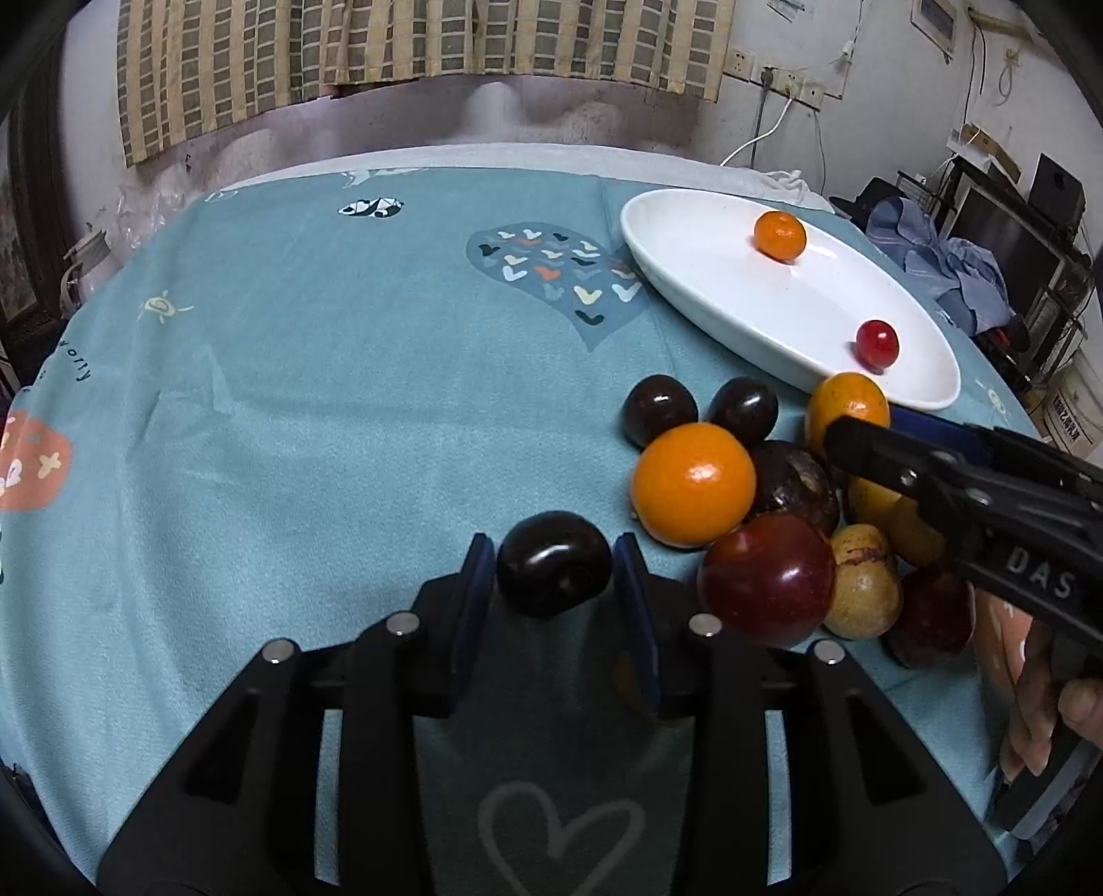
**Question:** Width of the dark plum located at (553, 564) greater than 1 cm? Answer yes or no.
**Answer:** Yes.

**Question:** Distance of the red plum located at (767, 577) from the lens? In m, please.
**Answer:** 0.091 m.

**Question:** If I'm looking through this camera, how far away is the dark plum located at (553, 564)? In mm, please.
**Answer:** 103 mm.

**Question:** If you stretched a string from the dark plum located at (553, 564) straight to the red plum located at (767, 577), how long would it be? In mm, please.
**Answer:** 54 mm.

